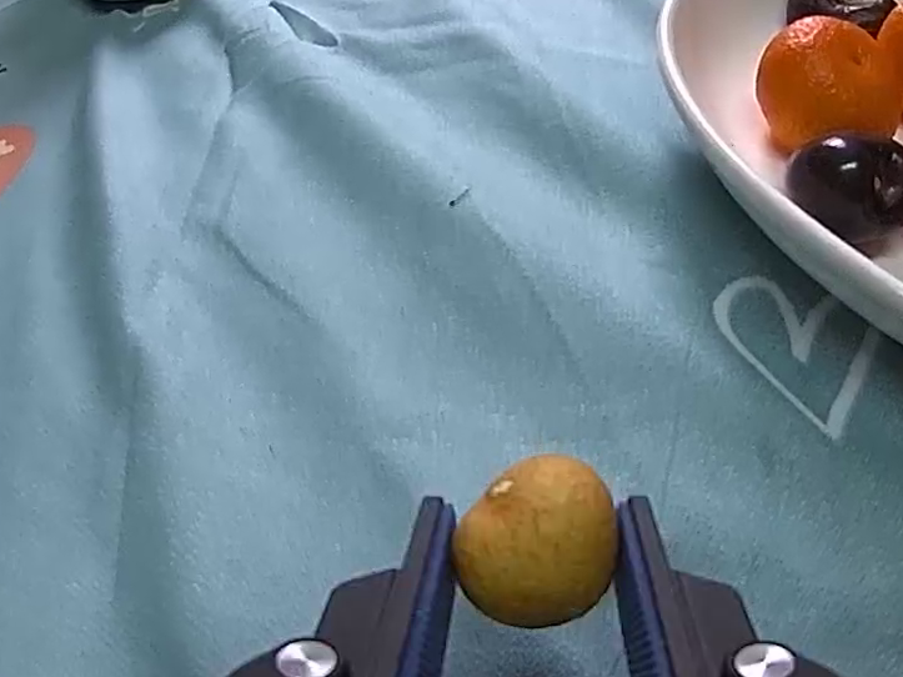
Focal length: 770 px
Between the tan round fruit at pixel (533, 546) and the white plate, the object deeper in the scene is the white plate.
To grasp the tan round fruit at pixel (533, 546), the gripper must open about 0.025 m.
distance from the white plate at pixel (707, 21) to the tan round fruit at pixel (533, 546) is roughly 0.197 m
